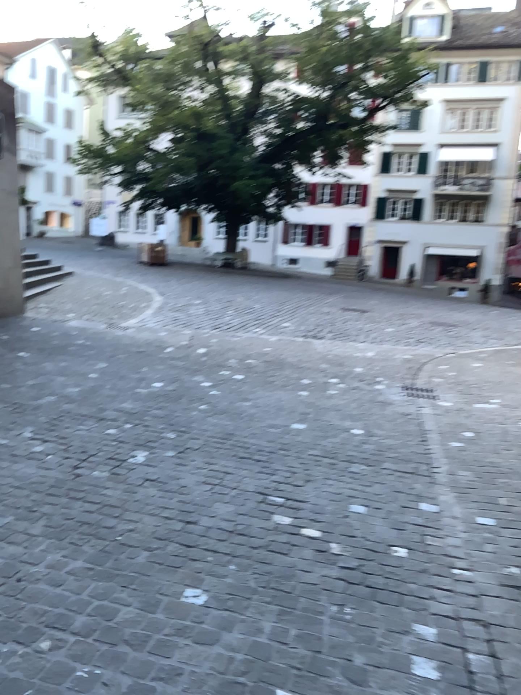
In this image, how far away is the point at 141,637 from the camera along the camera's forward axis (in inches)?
79.5

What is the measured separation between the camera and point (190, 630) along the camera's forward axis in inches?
82.2

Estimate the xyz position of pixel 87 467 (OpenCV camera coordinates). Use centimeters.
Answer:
(-102, 75, 345)

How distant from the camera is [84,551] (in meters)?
2.54

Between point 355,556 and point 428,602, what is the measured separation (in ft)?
1.33

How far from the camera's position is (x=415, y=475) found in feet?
12.6

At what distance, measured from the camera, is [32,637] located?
6.47 ft

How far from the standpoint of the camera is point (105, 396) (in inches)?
191

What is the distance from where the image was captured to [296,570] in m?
2.56

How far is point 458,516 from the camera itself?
10.8 ft

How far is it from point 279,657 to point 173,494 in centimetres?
135

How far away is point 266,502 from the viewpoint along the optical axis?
10.5 ft

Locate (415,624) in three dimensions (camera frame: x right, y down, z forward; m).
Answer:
(0.60, 1.10, 2.27)

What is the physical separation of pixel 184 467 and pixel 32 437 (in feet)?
3.58

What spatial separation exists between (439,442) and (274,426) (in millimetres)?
1305

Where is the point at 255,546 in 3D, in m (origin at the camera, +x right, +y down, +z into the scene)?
(-0.02, 0.96, 2.72)

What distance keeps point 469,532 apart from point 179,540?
154 centimetres
